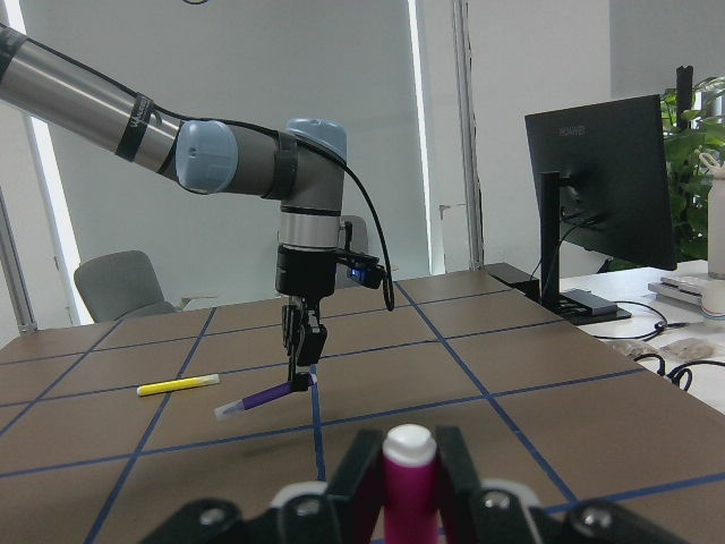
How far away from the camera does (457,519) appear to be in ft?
0.409

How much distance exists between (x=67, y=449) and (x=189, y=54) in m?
1.966

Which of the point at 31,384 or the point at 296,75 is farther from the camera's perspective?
the point at 296,75

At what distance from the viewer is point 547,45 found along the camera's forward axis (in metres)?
2.565

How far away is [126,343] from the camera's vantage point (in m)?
1.162

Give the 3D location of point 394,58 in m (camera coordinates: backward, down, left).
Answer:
(-2.392, -0.959, -0.116)

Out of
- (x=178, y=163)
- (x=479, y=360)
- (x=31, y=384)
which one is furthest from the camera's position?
(x=31, y=384)

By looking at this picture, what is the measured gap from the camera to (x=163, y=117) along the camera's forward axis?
22.84 inches

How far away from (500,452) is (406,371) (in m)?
0.268

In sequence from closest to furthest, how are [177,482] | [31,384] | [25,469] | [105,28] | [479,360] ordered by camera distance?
[177,482] → [25,469] → [479,360] → [31,384] → [105,28]

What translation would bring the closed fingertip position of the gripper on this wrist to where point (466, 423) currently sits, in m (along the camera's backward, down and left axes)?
(-0.504, 0.137, -0.112)

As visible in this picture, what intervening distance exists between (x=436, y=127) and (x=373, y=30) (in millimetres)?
521

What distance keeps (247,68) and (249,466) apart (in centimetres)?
205.5

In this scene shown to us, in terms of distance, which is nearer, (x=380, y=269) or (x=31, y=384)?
(x=380, y=269)

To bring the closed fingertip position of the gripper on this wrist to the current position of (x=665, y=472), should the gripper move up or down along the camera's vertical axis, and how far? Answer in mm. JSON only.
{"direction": "down", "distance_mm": 146}

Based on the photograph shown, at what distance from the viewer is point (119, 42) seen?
220.8 cm

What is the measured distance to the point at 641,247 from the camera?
0.997m

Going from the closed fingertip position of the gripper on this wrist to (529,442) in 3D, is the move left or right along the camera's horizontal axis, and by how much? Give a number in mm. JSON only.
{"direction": "right", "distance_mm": 175}

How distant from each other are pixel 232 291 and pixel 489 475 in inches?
84.49

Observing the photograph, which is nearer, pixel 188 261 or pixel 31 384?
pixel 31 384

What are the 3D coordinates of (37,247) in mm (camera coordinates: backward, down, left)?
(-2447, -97, 1554)

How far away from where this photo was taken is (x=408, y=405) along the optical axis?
28.74 inches

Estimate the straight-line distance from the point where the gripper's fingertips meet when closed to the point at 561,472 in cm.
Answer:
45.8

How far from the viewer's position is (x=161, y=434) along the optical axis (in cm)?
73.6

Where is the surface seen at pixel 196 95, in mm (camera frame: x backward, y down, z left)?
(-2306, -760, 761)

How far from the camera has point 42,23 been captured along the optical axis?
7.077 ft

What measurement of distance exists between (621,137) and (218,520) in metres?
1.047
